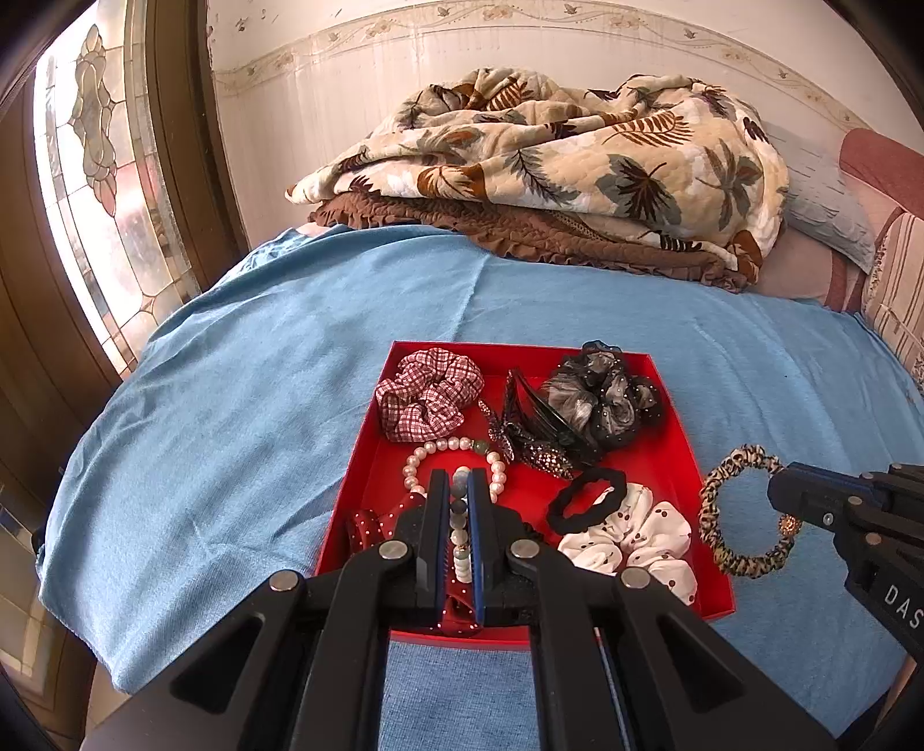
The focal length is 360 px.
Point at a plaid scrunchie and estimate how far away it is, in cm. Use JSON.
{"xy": [430, 393], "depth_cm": 25.8}
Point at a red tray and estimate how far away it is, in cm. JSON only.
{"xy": [664, 458], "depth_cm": 24.3}
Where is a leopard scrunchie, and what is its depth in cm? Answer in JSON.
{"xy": [745, 513], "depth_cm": 20.1}
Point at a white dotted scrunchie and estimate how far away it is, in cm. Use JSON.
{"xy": [641, 540], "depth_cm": 17.4}
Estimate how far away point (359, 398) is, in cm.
31.1
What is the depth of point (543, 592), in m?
0.064
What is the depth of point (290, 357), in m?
0.356
